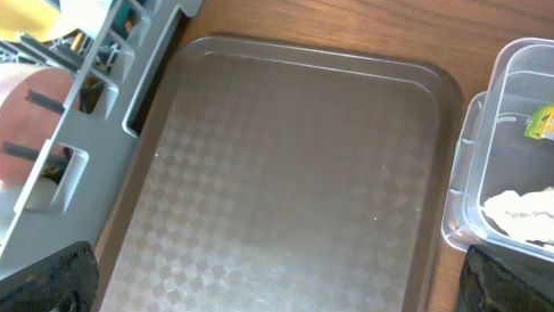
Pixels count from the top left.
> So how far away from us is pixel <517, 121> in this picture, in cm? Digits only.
30.6
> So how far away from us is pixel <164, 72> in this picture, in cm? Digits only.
40.5
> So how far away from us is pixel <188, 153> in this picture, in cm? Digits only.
38.1
